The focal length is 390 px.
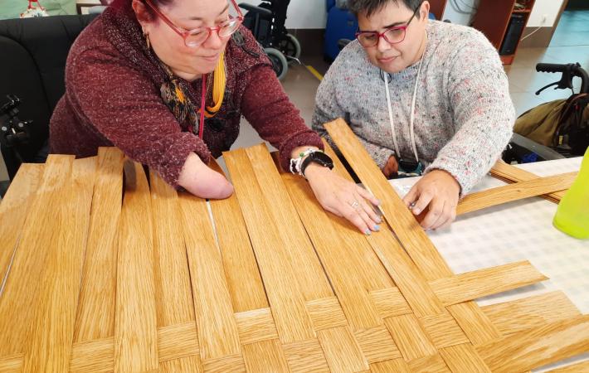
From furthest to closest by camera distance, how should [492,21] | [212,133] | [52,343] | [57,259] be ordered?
[492,21] > [212,133] > [57,259] > [52,343]

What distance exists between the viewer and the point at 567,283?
827 millimetres

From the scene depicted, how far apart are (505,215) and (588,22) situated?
7.40m

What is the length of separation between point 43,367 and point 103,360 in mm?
85

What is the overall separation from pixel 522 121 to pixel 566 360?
1.61 meters

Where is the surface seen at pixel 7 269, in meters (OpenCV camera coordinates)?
(-0.55, 0.16, 0.74)

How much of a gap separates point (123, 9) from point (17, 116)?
68 cm

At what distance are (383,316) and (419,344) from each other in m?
0.07

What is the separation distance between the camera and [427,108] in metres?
1.28

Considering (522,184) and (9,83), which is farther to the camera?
(9,83)

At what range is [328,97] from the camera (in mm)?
1444

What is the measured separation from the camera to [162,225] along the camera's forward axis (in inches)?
33.7

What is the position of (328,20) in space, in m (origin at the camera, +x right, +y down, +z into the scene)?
(0.38, -1.86, 4.32)

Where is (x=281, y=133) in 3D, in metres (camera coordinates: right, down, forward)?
(-0.04, -0.16, 1.13)

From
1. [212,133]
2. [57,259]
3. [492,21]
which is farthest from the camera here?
[492,21]

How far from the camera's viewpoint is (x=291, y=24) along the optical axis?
4539mm

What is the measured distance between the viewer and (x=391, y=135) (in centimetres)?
136

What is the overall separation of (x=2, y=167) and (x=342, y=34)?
3.31m

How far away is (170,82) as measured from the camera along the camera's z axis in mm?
1016

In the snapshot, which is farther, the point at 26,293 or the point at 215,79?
the point at 215,79

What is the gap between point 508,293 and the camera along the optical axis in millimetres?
788

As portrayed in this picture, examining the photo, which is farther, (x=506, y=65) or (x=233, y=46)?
(x=506, y=65)

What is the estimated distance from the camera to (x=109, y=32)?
933mm
